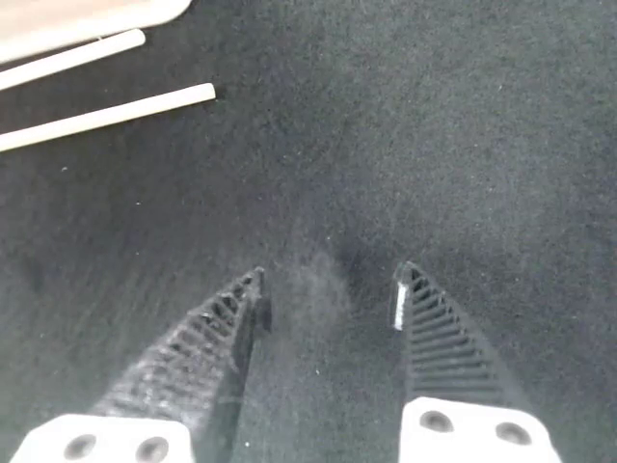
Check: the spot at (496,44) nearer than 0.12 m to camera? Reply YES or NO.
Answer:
NO
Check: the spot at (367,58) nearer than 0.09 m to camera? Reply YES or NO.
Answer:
NO
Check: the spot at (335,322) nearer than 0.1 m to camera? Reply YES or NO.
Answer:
NO
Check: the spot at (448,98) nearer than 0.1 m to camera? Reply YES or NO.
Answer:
NO
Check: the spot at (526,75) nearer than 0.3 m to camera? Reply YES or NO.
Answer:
YES
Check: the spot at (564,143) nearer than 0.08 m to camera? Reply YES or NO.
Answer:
NO
